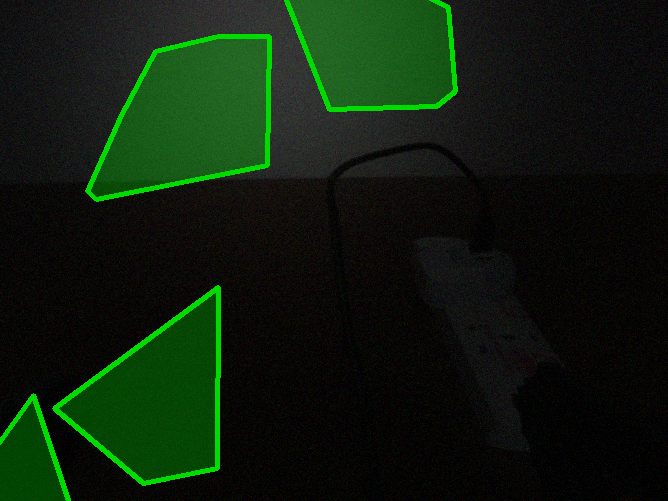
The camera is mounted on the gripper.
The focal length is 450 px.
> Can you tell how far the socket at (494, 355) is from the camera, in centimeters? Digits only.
29.5
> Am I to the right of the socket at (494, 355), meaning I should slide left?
Nope
